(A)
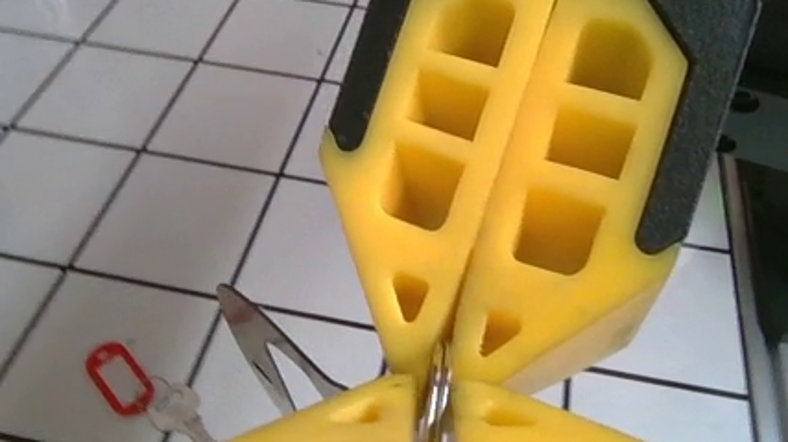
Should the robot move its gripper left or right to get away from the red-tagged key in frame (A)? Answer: Right
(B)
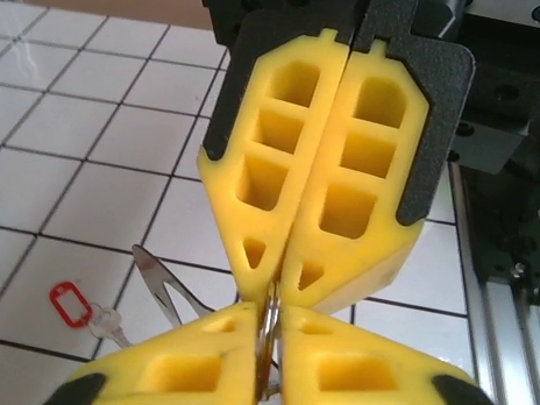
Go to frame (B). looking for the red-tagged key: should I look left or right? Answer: Left
